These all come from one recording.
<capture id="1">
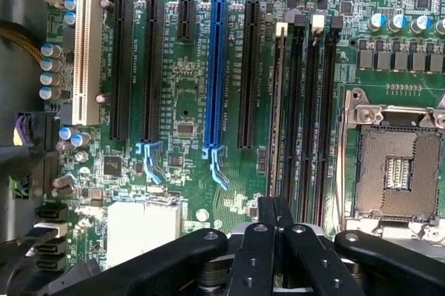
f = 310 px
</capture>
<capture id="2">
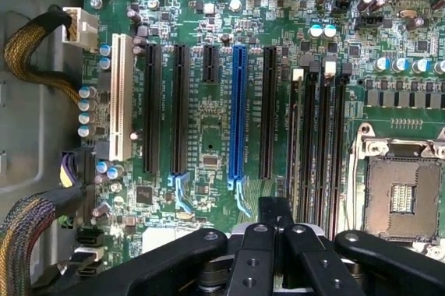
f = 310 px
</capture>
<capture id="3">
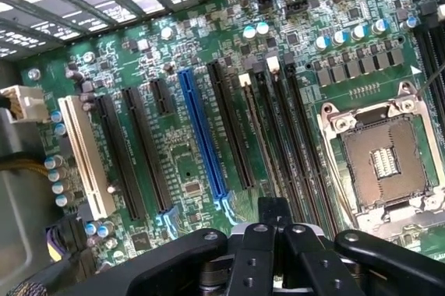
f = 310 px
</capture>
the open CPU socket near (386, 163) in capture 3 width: 0.076 meters.
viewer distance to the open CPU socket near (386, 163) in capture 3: 0.214 meters.
